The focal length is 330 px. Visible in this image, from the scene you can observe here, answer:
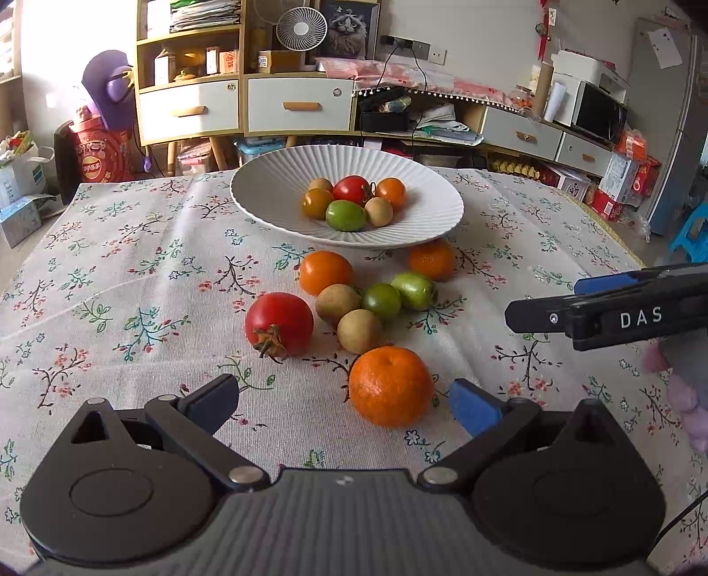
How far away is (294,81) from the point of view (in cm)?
90.3

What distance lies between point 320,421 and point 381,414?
3.5cm

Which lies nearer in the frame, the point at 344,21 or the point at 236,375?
the point at 236,375

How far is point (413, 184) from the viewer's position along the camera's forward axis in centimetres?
32.3

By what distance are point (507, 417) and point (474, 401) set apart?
27 mm

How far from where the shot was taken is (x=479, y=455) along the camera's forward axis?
6.3 centimetres

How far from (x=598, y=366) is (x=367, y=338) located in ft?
0.604

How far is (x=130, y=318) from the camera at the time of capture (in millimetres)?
197

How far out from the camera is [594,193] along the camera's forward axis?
55.23 inches

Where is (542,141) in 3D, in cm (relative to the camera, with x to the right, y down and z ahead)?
(90.2, -73.4, 116.7)

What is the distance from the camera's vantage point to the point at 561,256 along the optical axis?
0.976 feet

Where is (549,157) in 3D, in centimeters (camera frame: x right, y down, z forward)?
(97.5, -69.1, 122.5)

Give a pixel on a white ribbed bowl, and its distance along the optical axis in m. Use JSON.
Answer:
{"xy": [275, 177], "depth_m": 0.308}

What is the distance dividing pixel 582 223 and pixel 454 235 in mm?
262

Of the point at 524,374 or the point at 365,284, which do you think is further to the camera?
the point at 365,284

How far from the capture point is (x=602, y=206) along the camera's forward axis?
4.531 feet

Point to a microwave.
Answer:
[598, 110]

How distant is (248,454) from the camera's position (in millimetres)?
146

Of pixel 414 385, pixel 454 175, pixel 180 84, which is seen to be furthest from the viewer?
pixel 180 84

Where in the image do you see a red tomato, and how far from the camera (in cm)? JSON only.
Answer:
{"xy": [279, 324], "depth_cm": 17.2}

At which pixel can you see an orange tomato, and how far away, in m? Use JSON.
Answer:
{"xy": [325, 272], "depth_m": 0.217}
